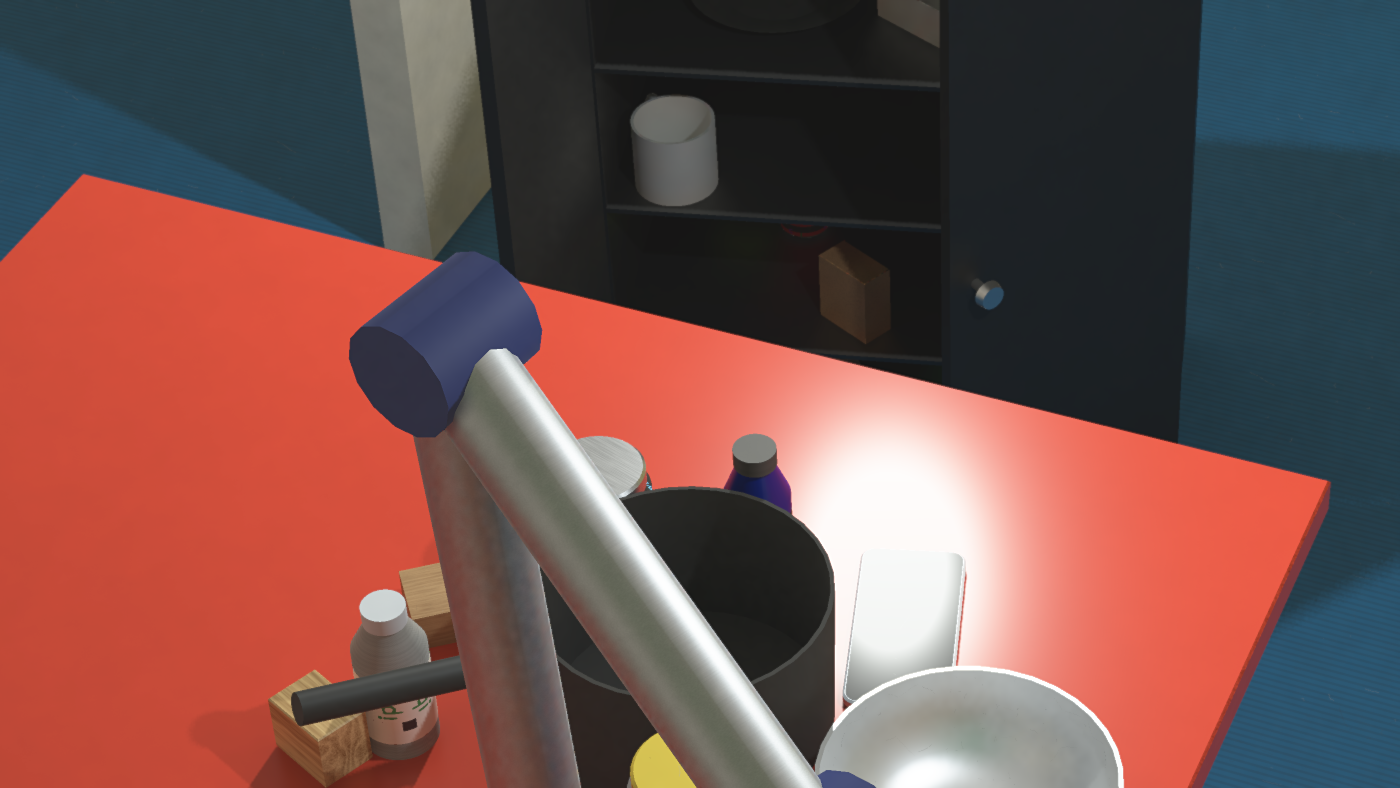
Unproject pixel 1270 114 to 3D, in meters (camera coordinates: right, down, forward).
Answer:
(0.682, -0.334, 4.108)

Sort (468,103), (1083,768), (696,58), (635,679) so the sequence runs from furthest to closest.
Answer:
1. (468,103)
2. (696,58)
3. (1083,768)
4. (635,679)

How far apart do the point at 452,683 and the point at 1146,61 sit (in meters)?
1.248

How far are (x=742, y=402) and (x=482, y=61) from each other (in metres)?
0.587

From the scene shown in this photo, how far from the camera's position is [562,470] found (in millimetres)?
1618

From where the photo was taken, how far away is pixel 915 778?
224.1 cm

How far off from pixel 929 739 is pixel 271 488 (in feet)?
1.804

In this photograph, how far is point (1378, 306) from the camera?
382.6 cm

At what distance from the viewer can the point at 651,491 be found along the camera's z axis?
2.307 meters

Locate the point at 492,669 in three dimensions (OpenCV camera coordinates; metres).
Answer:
(-0.106, 0.141, 1.753)

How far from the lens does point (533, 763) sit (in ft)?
5.883

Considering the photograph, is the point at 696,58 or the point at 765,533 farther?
the point at 696,58

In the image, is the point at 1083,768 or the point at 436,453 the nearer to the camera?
the point at 436,453

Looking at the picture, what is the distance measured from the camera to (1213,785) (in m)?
3.293

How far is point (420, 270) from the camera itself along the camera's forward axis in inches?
105.86

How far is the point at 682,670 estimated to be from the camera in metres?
1.594

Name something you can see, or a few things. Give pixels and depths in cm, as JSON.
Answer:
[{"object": "bottle", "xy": [389, 652], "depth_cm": 223.3}]

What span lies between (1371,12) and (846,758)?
2.282 metres
